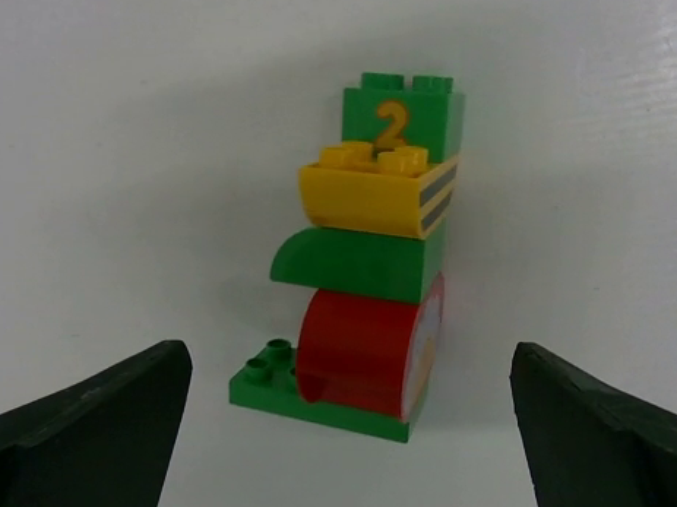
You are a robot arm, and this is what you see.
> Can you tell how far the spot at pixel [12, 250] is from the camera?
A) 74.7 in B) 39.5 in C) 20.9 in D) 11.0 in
D) 11.0 in
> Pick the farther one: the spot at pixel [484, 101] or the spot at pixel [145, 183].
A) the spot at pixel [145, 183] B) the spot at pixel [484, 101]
A) the spot at pixel [145, 183]
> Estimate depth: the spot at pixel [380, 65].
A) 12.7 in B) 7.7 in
B) 7.7 in
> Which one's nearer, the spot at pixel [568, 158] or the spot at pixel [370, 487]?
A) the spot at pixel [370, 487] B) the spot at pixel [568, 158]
B) the spot at pixel [568, 158]
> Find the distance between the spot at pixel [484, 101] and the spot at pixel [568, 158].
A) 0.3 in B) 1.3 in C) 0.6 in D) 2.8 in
B) 1.3 in
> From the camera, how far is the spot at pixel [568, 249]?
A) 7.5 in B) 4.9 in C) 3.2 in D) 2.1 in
A) 7.5 in
